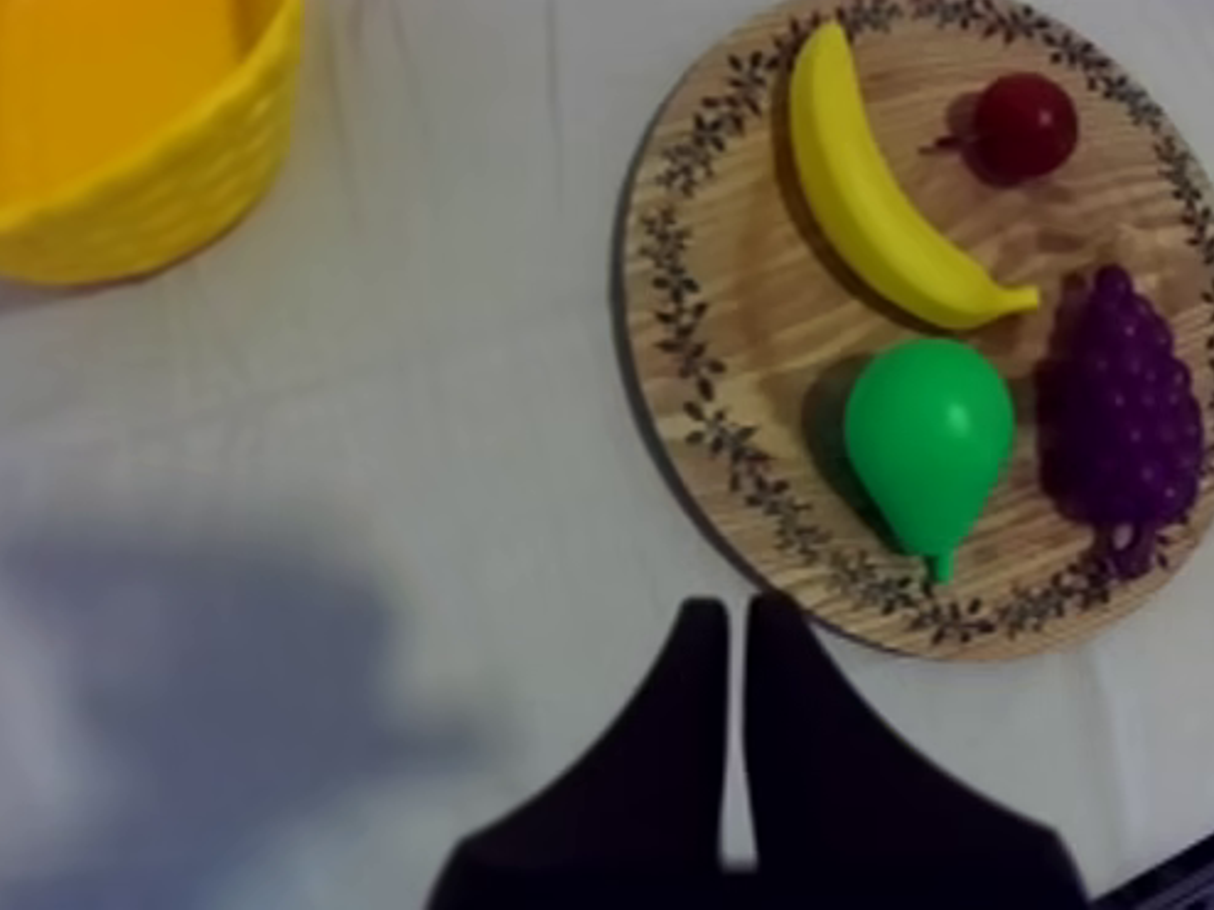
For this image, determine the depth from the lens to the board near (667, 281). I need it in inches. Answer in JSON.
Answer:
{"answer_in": 15.9}
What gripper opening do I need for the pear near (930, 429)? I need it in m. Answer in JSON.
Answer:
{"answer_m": 0.069}
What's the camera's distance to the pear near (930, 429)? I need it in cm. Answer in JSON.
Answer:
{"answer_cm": 37.0}
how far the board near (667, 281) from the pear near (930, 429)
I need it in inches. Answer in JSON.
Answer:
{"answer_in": 5.0}
